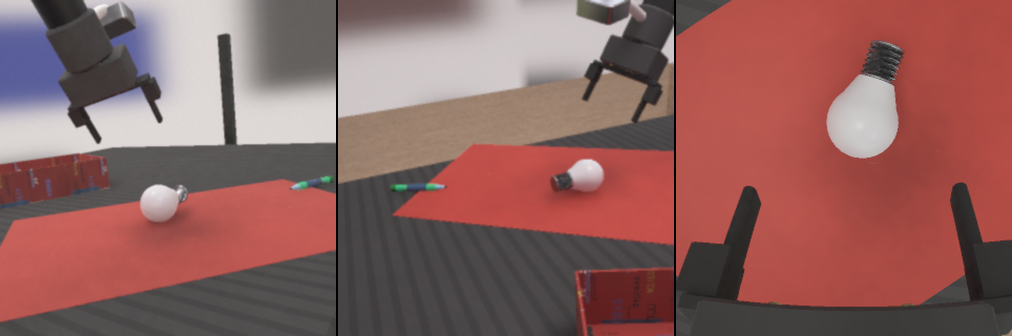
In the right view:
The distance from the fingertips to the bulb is 0.088 m.
